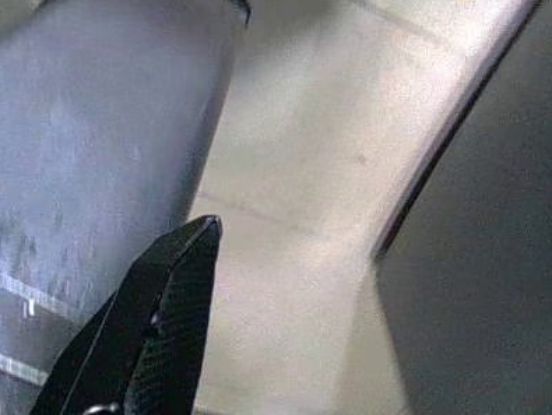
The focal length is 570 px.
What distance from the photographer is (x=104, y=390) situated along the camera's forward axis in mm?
73

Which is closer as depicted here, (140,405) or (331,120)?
(140,405)

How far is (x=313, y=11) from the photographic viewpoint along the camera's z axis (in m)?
0.615

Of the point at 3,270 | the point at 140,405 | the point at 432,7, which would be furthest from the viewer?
the point at 432,7

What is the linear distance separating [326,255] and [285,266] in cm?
5.6

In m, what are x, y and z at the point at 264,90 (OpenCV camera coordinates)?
(-0.012, -0.137, 0.659)

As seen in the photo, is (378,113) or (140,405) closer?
(140,405)

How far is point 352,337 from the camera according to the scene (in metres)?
0.832

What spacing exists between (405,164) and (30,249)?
2.079ft

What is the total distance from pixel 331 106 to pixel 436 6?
0.168 meters

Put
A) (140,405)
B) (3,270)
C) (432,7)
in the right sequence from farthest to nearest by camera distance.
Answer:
(432,7) → (3,270) → (140,405)

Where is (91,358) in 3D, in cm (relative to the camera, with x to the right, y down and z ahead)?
(-2.3, 1.9, 7.8)

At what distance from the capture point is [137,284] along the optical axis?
8.8 cm

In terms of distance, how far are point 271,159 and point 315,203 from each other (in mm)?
82

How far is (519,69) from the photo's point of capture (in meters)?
0.572

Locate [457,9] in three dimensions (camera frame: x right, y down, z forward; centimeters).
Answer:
(20.7, -22.6, 61.2)

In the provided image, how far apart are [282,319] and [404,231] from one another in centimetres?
22.7

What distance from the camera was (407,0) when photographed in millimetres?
609

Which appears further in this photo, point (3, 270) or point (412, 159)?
point (412, 159)

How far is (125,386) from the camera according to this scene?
2.90 inches

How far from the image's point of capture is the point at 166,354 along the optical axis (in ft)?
0.279

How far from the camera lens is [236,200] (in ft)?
2.384

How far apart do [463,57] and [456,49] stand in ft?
0.045
